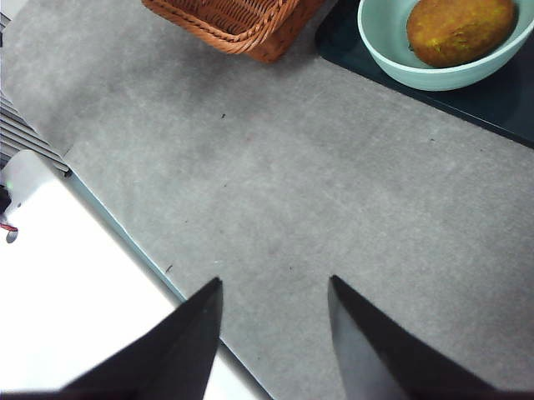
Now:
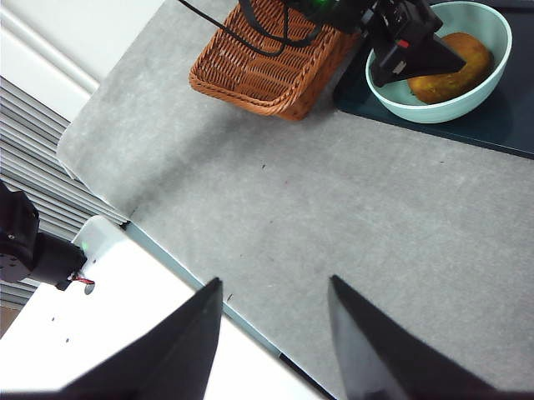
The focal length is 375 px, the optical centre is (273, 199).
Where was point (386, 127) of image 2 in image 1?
[373, 86]
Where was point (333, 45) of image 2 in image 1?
out of view
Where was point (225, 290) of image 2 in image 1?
[165, 259]
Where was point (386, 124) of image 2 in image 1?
[374, 83]
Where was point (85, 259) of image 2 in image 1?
[9, 201]
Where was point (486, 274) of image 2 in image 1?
[462, 283]
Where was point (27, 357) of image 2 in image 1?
out of view
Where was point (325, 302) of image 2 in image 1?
[276, 290]
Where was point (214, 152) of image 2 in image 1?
[167, 90]
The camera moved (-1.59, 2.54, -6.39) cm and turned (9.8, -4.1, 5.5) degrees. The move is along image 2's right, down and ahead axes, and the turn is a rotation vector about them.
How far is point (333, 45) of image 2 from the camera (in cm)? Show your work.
Match in image 1: out of view, so can't triangulate
Depth by eye ≈ 40.2 cm
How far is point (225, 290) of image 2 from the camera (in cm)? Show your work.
Match in image 1: (165, 259)
Lens distortion: small
Corrected for the turn = (165, 259) rotated by (-9.8, 4.1, -5.5) degrees = (199, 335)
Parallax in y = 335 − 290 = 45 px
Pixels from centre = 335 − 199 = 136 px
Depth = (focal length × move down − pixels from centre × move ahead) ÷ parallax = (375 × 2.54 − 136 × (-6.39)) ÷ 45 = (952.5 − (-869.04)) ÷ 45 = 1821.54 ÷ 45 = 40.5 cm
